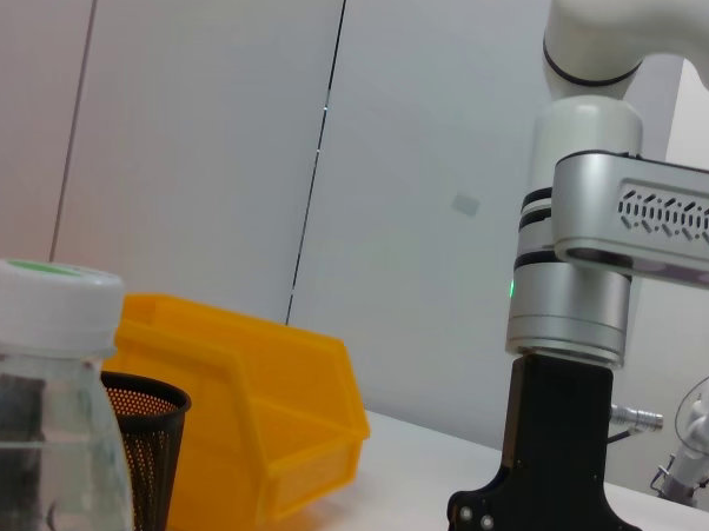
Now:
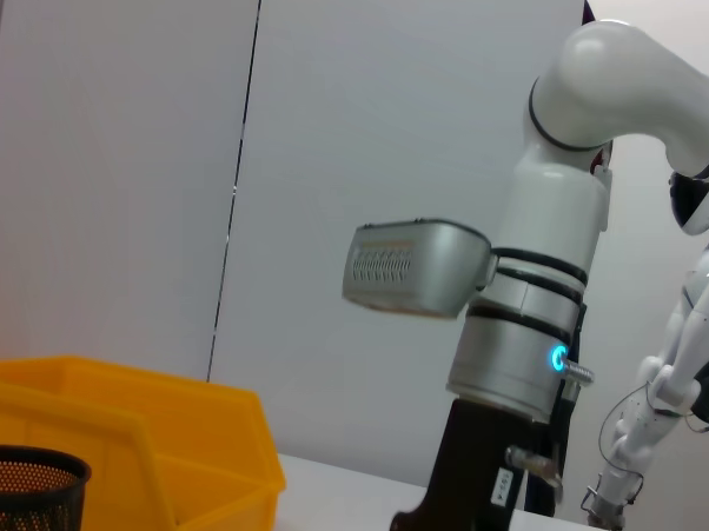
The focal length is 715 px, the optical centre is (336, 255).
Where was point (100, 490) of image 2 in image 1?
[193, 422]
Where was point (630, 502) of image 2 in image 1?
[702, 485]
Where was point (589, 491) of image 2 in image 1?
[660, 471]
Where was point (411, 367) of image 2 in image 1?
[493, 330]
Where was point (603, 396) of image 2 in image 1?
[681, 376]
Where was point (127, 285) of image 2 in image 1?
[214, 229]
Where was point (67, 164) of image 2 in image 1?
[163, 103]
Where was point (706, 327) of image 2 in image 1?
out of view
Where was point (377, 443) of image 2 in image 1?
[453, 403]
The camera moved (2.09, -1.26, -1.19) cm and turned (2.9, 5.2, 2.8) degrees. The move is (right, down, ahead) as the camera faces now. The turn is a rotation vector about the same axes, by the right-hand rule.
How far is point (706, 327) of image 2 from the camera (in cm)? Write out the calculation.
Same point in image 1: out of view, so can't triangulate
Estimated depth ~ 164.6 cm
